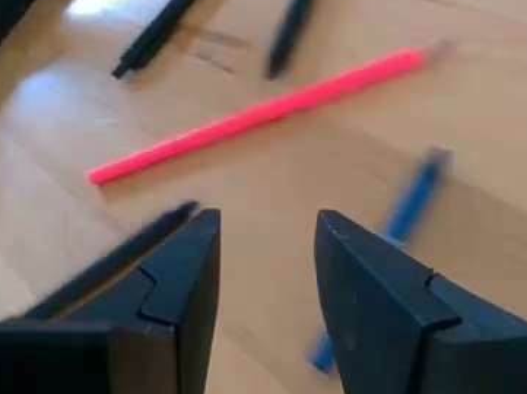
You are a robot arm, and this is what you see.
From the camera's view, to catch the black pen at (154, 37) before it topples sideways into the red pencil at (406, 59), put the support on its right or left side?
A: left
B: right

B

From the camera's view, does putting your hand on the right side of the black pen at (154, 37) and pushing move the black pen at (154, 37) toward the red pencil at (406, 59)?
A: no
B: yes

A

